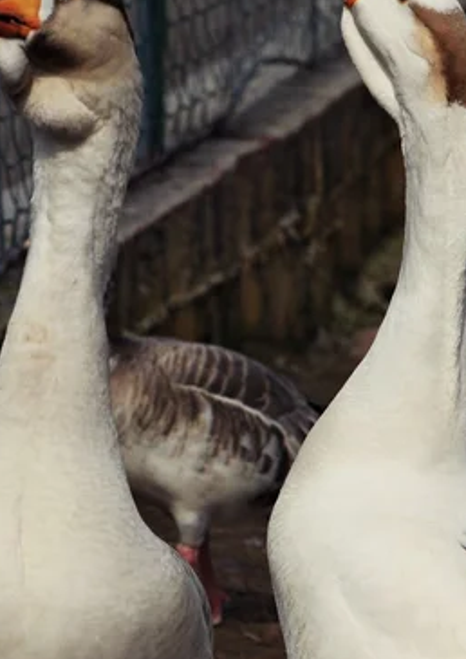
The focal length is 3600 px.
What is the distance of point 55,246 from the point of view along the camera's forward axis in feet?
20.3

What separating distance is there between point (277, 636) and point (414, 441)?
124 inches

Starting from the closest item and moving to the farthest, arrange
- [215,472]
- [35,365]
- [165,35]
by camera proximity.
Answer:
[35,365] → [215,472] → [165,35]

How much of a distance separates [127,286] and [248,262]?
136 centimetres

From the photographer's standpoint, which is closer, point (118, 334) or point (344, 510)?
point (344, 510)

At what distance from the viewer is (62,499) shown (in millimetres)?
5972

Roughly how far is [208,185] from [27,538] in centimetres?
687

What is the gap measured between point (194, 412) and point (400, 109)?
2750 mm

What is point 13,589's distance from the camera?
19.2ft

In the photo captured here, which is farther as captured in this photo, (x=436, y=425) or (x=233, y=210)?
(x=233, y=210)

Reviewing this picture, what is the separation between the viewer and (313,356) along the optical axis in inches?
533

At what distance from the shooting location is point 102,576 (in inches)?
233

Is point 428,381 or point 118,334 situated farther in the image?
point 118,334

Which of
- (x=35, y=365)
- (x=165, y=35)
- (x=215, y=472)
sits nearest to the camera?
(x=35, y=365)

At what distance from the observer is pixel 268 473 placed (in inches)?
394

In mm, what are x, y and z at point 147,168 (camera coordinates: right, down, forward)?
(-307, -576, 12894)

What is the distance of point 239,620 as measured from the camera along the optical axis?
10.3 metres

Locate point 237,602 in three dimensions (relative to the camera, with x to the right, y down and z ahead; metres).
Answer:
(0.01, 0.79, 10.46)

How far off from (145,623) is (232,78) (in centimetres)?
805

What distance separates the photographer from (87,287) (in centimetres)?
621

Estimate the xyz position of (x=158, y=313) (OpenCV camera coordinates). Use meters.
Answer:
(-0.26, -0.06, 12.27)

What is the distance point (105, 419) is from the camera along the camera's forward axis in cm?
618

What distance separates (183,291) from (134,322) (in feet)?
1.88
